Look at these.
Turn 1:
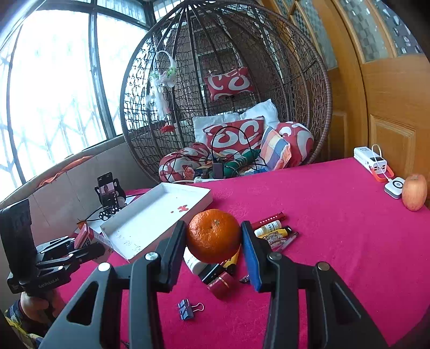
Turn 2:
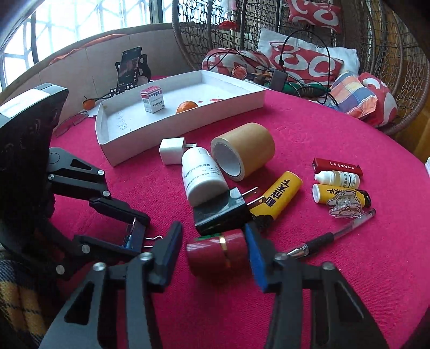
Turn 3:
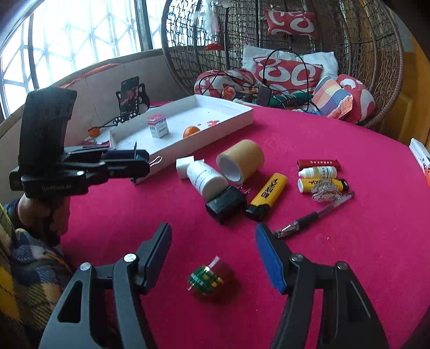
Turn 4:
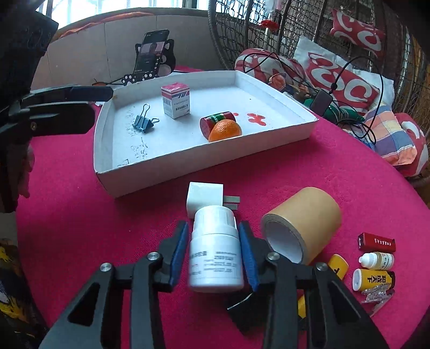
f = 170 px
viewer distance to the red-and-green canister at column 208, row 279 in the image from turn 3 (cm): 11.9
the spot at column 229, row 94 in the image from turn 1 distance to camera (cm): 99.2
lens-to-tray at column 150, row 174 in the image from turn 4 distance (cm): 14.7
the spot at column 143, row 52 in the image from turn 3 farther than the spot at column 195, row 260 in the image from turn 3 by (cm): 42.8
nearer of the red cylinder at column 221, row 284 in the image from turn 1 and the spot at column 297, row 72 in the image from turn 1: red cylinder at column 221, row 284 in the image from turn 1
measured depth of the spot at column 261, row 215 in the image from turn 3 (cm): 17.8
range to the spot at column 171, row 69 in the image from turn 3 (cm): 54.6
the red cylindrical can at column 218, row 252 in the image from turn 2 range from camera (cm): 10.0
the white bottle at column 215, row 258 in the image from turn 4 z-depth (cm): 8.6
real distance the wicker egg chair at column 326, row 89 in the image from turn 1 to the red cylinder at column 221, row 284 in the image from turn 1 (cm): 68.0
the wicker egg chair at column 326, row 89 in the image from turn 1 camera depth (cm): 43.6
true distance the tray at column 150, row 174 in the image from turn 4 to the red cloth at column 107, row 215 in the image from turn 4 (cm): 6.1
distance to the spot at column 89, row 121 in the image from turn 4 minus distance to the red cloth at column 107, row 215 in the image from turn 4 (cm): -7.0
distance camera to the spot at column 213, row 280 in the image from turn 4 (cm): 7.8
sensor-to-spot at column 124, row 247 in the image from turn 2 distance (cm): 11.9
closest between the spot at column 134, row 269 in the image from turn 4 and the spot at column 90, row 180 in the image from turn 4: spot at column 134, row 269 in the image from turn 4
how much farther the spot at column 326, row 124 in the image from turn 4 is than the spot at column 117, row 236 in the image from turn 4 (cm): 15.8
